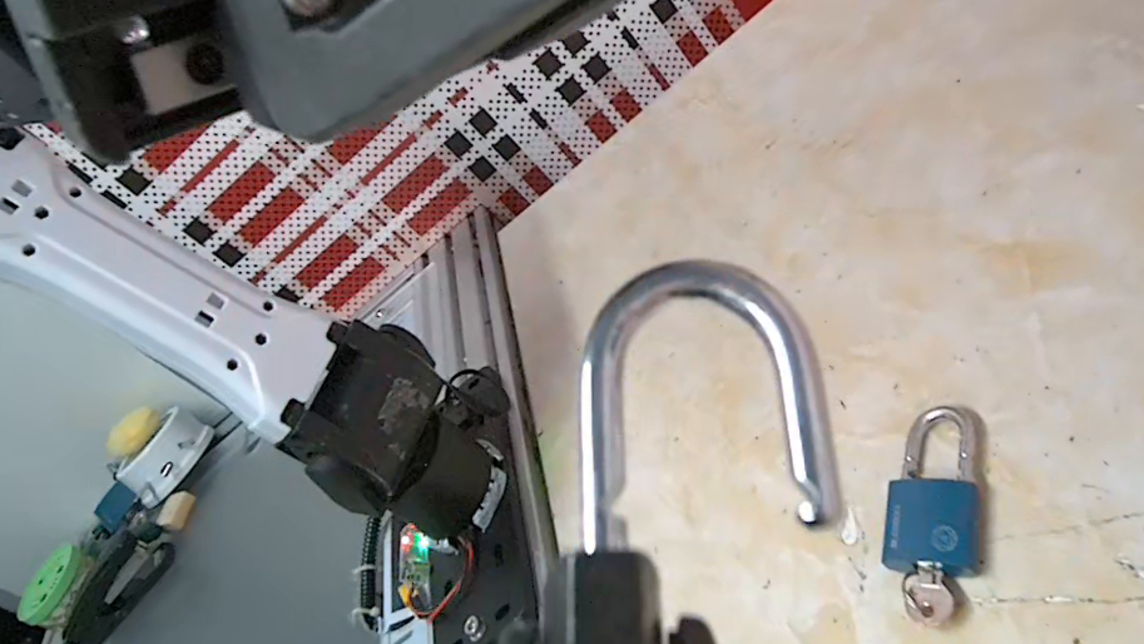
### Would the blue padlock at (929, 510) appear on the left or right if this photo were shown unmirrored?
right

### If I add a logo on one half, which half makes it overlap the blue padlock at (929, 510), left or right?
right

